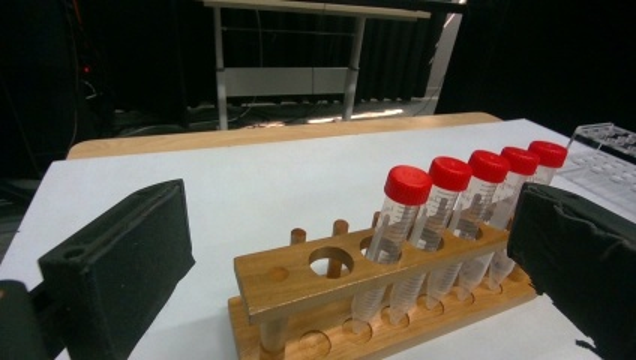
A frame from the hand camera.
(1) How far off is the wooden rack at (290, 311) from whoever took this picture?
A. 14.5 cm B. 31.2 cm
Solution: A. 14.5 cm
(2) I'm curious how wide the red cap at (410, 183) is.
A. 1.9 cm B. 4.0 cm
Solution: A. 1.9 cm
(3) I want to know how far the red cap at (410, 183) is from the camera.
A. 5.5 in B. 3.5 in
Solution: A. 5.5 in
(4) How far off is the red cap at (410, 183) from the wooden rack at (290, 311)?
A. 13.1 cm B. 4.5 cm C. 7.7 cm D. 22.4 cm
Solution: C. 7.7 cm
